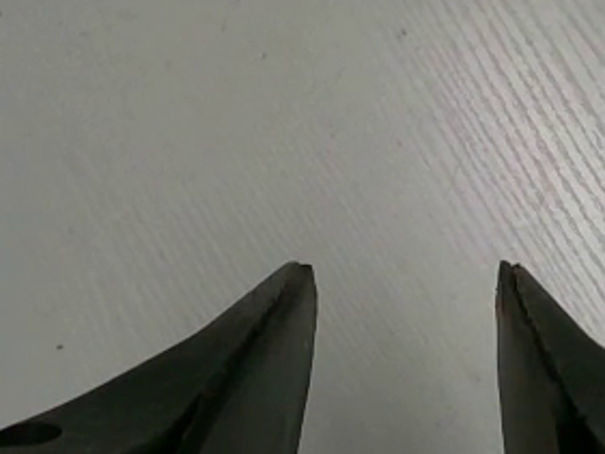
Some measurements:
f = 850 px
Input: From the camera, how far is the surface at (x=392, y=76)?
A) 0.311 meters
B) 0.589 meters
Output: A
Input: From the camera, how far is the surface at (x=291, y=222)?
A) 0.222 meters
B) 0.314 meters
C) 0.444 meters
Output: B
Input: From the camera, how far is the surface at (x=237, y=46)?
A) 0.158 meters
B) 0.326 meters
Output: B
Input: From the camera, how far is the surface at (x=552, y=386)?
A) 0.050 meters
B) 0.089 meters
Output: B
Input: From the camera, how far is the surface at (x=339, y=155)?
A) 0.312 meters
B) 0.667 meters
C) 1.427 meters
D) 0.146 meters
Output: A
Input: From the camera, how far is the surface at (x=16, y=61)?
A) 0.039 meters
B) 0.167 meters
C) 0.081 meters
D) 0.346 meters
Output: D
